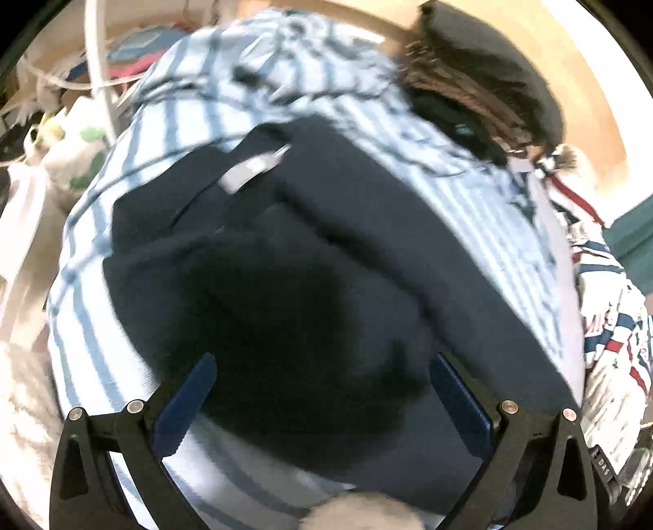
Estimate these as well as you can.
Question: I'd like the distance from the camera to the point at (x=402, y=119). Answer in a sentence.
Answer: The range from the camera to the point at (x=402, y=119) is 298 mm.

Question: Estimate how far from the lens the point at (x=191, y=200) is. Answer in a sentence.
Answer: Judging by eye, the point at (x=191, y=200) is 146 mm from the camera.

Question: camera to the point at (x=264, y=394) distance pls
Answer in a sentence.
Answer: From where the picture was taken, the point at (x=264, y=394) is about 129 mm away.

